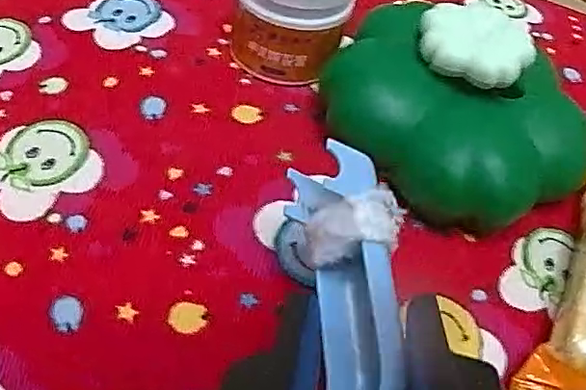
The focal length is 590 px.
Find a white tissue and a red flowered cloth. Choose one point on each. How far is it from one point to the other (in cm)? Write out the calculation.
White tissue: at (362, 219), depth ~ 12.1 cm
Red flowered cloth: at (36, 258), depth ~ 13.1 cm
Offset in the image plane ~ 8.4 cm
Depth offset = 13.1 - 12.1 = 1.0 cm
Total distance = sqrt(offset in the image plane**2 + depth offset**2) = sqrt(8.4**2 + 1.0**2) = 8.5 cm
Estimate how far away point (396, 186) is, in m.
0.18
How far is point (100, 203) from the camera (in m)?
0.15
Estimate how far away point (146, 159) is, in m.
0.16
